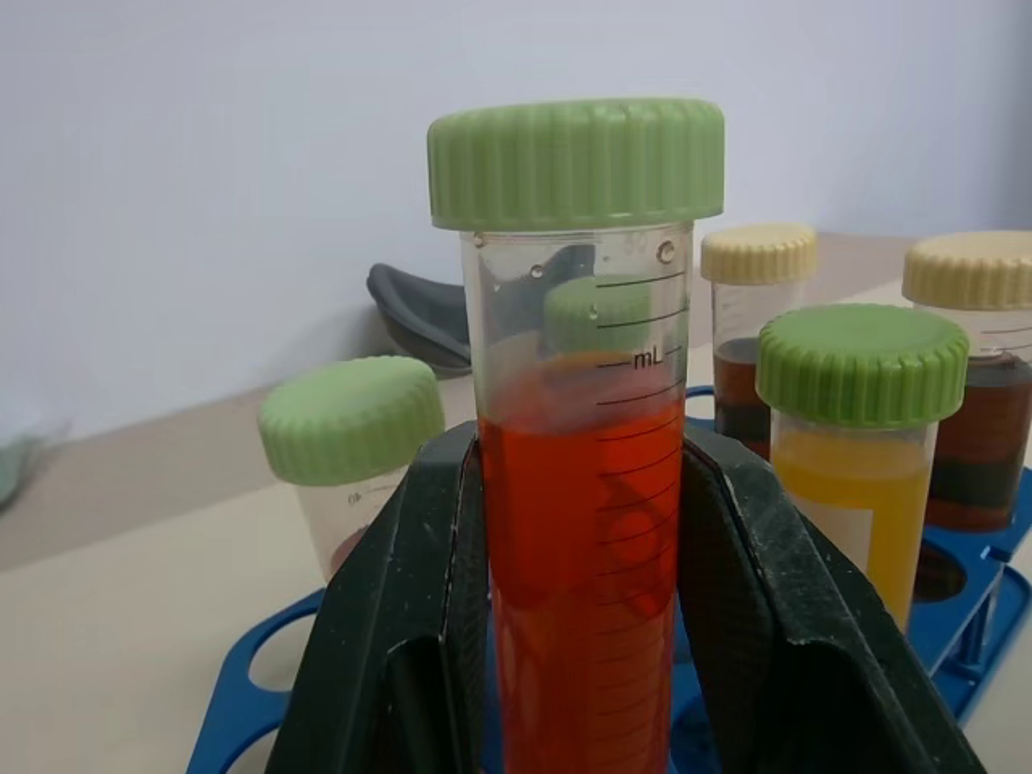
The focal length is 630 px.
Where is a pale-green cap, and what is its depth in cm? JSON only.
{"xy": [597, 162], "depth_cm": 6.5}
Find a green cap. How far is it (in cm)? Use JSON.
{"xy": [865, 366], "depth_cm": 10.8}
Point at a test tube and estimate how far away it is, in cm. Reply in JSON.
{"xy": [574, 200], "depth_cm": 6.6}
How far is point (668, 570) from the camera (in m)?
0.089
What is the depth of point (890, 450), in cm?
11.5
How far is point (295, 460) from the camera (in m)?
0.128
